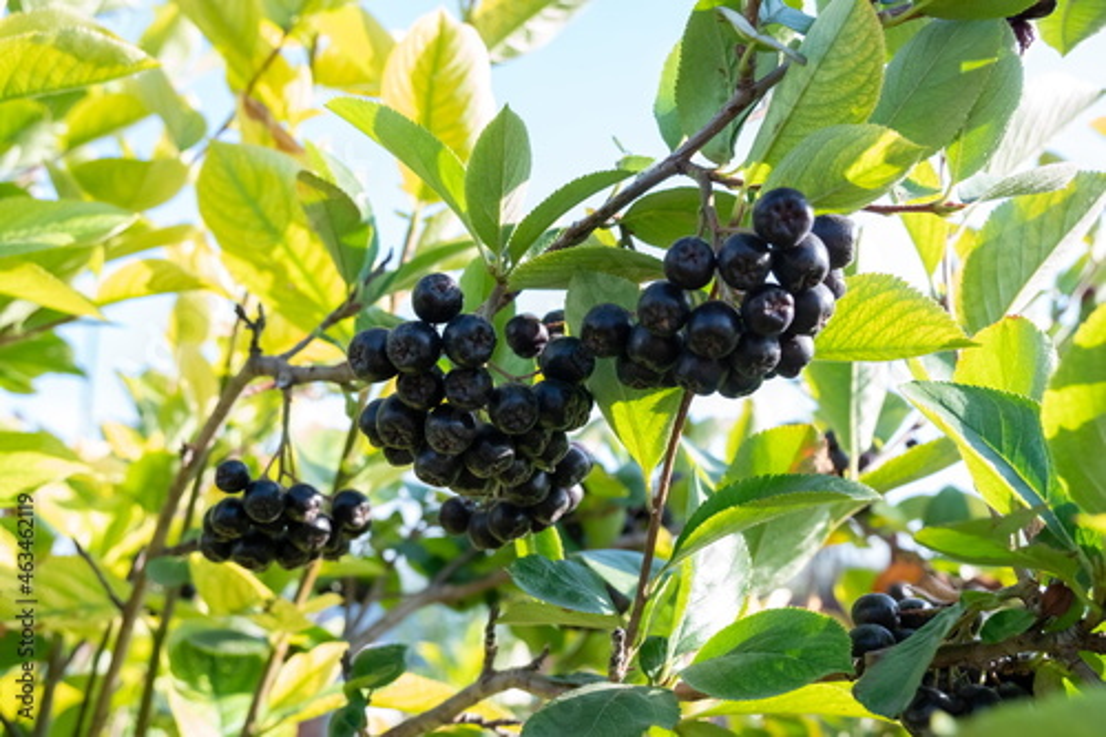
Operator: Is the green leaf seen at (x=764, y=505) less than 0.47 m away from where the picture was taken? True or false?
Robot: True.
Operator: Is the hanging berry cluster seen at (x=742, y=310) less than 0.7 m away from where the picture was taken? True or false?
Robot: True.
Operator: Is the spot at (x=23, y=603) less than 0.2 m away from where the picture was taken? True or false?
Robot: False.
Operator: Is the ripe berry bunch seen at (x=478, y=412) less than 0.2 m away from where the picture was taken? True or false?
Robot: False.
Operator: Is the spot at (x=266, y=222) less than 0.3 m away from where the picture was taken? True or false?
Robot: False.
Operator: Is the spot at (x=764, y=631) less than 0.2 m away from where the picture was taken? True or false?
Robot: False.
